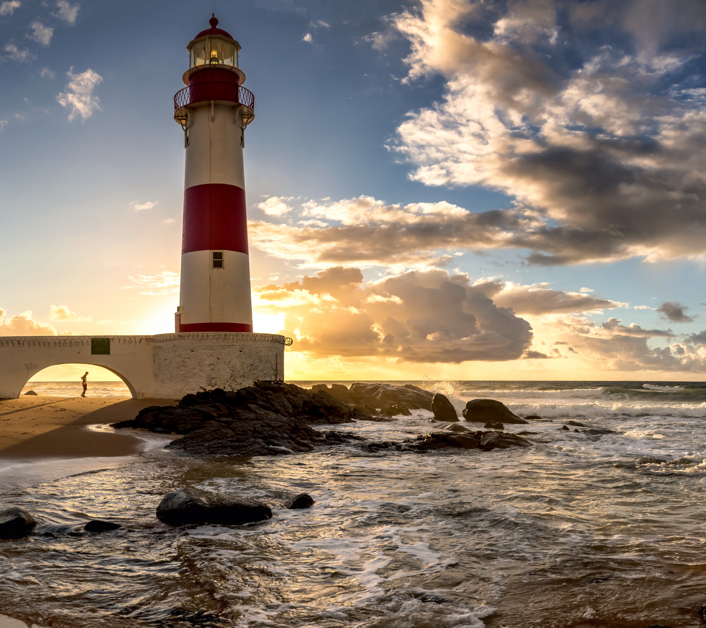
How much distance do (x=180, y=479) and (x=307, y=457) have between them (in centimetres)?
363

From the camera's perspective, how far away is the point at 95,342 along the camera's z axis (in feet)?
60.8

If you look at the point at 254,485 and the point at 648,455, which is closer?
the point at 254,485

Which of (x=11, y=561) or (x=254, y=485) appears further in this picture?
(x=254, y=485)

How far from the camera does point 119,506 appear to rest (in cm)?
689

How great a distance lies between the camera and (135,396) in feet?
62.8

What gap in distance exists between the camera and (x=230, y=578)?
4.68 m

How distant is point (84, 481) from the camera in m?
8.36

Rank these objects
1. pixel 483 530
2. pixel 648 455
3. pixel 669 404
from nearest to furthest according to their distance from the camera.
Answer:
1. pixel 483 530
2. pixel 648 455
3. pixel 669 404

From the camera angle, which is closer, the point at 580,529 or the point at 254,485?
the point at 580,529

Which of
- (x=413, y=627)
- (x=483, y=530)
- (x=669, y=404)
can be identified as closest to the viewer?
(x=413, y=627)

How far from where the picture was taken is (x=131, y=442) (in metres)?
12.5

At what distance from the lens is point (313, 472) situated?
9.98 m

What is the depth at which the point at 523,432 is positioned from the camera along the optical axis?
676 inches

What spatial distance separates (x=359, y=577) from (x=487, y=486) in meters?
4.61

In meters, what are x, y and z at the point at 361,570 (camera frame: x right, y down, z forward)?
(0.08, 2.56, 5.06)

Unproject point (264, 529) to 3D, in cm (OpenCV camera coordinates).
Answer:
(-108, 263, 620)

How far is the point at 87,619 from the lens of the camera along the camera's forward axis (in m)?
3.86

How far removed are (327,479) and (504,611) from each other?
5.39 metres

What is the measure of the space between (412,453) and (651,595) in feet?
27.6

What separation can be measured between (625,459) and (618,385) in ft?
211

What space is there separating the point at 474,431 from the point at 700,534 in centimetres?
981

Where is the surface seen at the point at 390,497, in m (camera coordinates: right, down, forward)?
(0.58, 2.88, 7.95)
